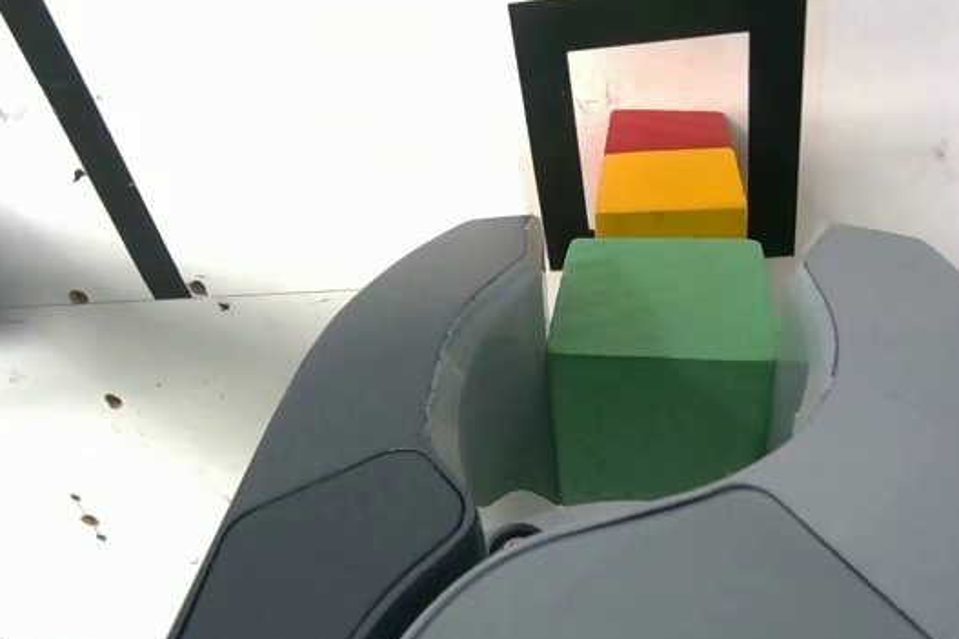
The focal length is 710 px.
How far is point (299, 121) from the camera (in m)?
0.272
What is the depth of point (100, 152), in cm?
28.9
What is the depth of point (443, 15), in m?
0.244
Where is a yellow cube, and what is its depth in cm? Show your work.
Position in the image: (676, 195)
Edges: (597, 192), (743, 192)
Apparent size = 743 - 597 = 146 px
True size ≈ 4.0 cm
Distance = focal length · true size / apparent size = 710 · 4.0 / 146 = 19.5 cm
